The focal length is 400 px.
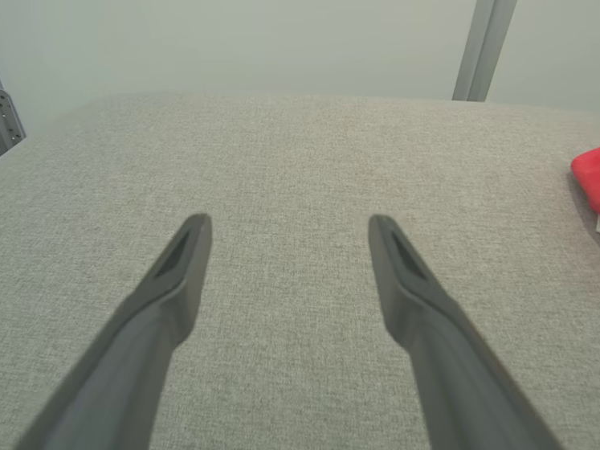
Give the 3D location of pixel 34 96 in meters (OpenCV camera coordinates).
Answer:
(-0.600, -0.290, 0.824)

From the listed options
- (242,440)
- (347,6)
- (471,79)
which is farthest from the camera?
(471,79)

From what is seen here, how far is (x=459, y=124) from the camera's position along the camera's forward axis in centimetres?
40.3

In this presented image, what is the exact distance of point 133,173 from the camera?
1.042ft

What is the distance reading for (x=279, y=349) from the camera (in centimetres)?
20.6

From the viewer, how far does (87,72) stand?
2.579ft

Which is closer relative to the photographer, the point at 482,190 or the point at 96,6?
the point at 482,190

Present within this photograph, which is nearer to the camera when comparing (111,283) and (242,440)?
(242,440)

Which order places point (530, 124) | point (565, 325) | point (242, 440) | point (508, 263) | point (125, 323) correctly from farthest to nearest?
point (530, 124), point (508, 263), point (565, 325), point (242, 440), point (125, 323)

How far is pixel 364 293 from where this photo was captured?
0.231m

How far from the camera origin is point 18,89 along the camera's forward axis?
2.674ft

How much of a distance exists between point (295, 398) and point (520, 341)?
123mm

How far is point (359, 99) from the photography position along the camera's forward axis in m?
0.464

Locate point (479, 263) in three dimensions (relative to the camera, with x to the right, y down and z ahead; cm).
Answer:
(11.1, 2.3, 24.9)

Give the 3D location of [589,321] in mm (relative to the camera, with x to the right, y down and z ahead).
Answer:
(159, 53, 223)

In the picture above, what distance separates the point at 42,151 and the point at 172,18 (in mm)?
481

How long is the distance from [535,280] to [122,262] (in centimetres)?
25.4

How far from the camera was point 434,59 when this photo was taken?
0.751 meters

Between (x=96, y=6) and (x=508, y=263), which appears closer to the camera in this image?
(x=508, y=263)

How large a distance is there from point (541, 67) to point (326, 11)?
434mm

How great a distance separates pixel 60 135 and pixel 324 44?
1.728 feet

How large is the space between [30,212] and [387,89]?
69.0 cm

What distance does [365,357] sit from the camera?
0.204 metres
